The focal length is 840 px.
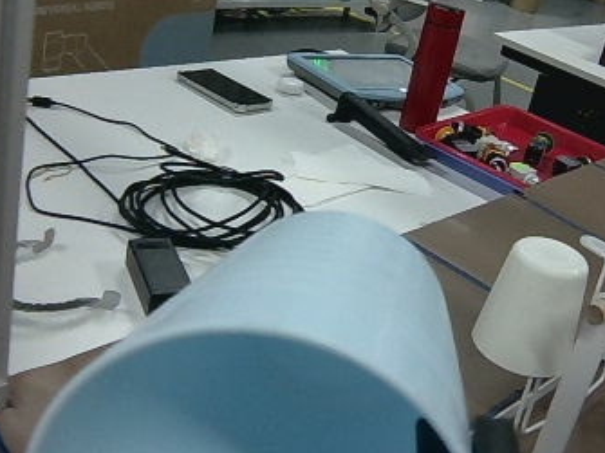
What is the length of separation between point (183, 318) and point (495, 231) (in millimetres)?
857

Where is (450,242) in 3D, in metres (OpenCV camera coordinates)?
(0.165, 0.019, 0.925)

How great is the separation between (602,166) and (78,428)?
3.888 feet

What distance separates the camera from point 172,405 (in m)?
0.182

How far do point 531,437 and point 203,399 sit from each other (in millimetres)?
515

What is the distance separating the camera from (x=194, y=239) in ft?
3.147

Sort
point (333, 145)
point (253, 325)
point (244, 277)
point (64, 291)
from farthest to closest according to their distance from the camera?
point (333, 145) → point (64, 291) → point (244, 277) → point (253, 325)

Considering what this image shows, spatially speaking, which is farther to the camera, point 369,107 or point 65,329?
point 369,107

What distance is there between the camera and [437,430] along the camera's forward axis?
5.31 inches

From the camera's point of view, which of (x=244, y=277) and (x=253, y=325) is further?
(x=244, y=277)

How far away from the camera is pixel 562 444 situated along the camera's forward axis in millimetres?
551

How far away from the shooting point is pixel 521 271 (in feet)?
1.896

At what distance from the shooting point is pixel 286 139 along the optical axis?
1.285 m

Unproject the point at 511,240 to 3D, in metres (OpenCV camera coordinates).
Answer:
(0.242, 0.018, 0.952)

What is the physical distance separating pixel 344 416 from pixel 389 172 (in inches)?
41.92

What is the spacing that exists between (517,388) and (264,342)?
0.557 meters

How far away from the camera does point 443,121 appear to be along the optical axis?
136.9cm

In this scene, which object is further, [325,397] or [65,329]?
[65,329]

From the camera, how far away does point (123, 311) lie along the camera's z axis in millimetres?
838

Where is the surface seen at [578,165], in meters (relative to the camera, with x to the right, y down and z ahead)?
(0.448, -0.098, 1.314)

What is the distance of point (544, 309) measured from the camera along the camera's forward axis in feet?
1.864

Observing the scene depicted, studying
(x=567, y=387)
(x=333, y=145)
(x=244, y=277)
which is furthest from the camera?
(x=333, y=145)

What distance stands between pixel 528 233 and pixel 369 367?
2.897ft
